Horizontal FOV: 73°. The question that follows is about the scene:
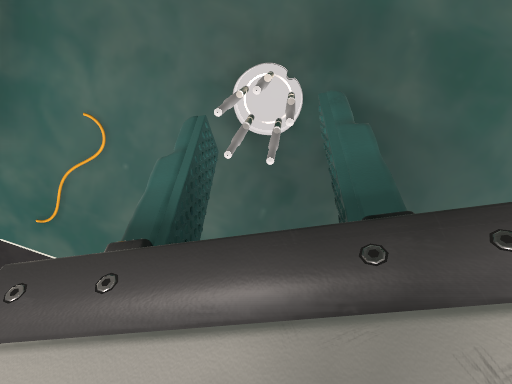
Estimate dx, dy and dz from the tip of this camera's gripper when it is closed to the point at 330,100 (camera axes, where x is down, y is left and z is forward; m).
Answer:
(-0.005, -0.024, -0.019)

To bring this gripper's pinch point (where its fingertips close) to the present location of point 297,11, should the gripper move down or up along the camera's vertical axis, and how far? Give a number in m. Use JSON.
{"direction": "up", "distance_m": 0.064}

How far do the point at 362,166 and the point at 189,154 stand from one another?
0.06 meters

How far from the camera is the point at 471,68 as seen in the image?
181mm

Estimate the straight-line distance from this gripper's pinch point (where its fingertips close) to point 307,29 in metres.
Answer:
0.07

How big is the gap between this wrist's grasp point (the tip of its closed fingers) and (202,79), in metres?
0.07

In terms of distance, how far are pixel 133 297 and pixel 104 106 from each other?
176 mm

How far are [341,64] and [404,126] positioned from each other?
5.0 cm

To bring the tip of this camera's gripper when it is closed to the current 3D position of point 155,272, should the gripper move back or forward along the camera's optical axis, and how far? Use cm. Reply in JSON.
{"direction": "back", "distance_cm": 8.3}

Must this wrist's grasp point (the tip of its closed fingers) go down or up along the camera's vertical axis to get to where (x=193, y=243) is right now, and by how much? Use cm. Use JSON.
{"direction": "down", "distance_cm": 4.0}

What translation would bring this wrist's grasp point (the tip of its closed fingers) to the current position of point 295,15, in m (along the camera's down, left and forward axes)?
(-0.062, -0.017, 0.030)

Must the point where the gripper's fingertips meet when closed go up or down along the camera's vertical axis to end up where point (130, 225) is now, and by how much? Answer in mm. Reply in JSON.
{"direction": "down", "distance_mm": 39}

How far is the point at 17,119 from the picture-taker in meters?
0.22

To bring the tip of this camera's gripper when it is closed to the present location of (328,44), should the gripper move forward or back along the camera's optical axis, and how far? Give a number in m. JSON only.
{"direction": "forward", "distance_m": 0.033}

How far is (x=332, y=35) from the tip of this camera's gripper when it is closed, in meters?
0.07

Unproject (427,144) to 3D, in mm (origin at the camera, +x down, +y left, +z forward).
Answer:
(-27, -98, 198)

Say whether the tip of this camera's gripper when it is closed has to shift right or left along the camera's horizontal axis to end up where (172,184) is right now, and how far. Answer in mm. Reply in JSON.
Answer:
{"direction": "left", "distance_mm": 31}

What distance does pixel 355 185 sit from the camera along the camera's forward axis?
0.300ft

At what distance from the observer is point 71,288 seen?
6.8cm

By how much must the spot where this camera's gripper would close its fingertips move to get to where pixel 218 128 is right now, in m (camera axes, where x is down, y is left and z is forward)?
(-0.009, 0.026, 0.057)
